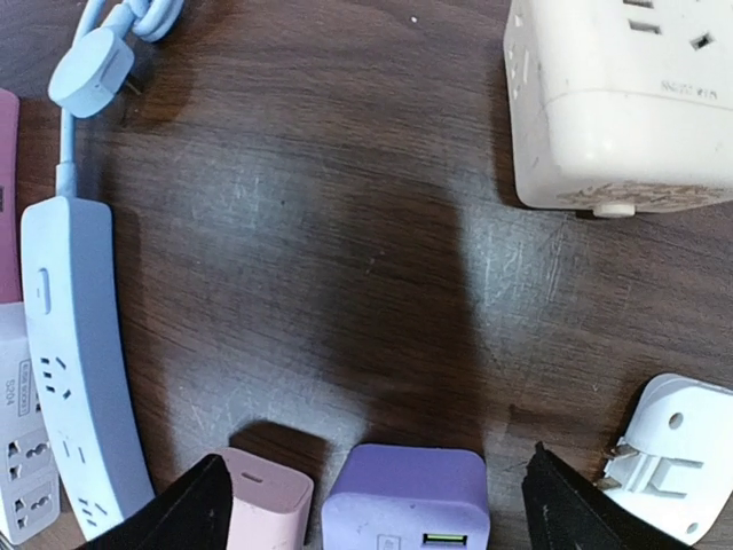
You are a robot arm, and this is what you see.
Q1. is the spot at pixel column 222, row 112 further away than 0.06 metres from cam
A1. Yes

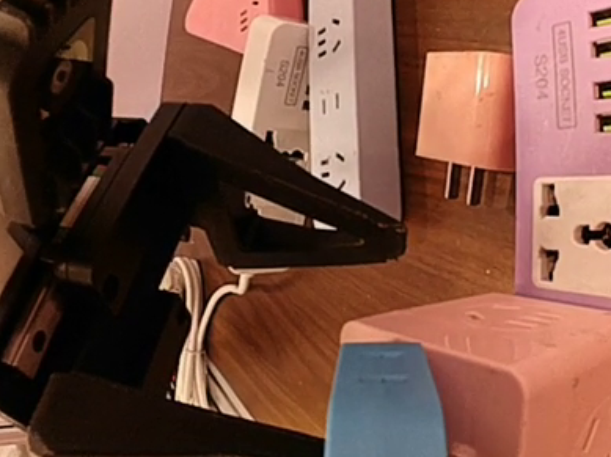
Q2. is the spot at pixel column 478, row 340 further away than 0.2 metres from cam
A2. No

